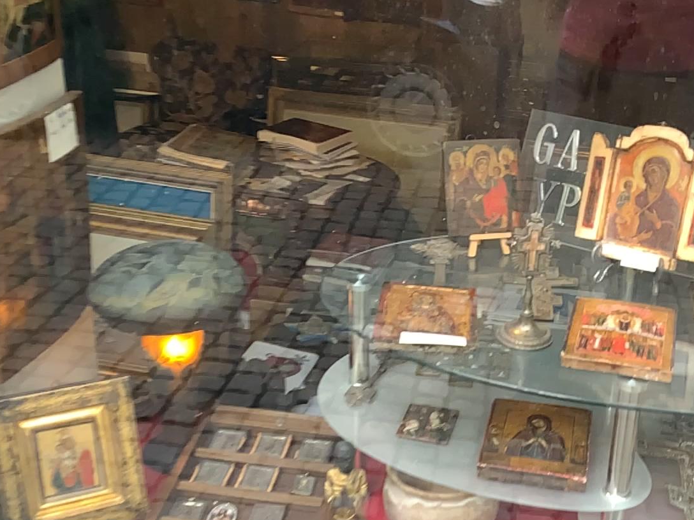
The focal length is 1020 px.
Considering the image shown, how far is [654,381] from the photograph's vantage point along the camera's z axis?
1192mm

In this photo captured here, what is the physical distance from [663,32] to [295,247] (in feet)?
1.50

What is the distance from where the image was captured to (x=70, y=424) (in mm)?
1530

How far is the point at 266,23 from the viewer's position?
105cm

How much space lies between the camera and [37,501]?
1.50 metres

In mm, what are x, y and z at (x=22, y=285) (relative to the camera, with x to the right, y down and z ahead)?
(-478, 39, 1562)

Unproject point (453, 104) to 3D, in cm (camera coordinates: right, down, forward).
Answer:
(11, -16, 105)

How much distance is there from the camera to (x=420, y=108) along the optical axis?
1052 millimetres

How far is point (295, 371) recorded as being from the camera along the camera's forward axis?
78.3 inches

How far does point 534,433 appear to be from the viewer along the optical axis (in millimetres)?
1408

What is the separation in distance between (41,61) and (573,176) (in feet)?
2.70

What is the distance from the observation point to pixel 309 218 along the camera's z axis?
1.13 meters

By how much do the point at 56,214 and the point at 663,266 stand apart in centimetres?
95

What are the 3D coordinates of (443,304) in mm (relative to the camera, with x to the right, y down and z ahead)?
(132, 61, 1382)

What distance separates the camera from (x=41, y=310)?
163 centimetres
